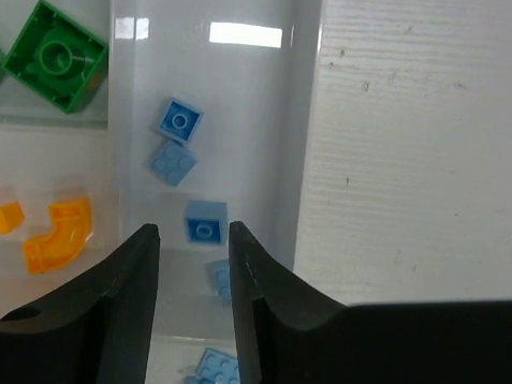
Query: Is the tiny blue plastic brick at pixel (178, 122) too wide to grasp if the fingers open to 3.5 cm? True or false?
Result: False.
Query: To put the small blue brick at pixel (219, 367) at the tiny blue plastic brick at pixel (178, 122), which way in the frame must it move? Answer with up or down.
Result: Up.
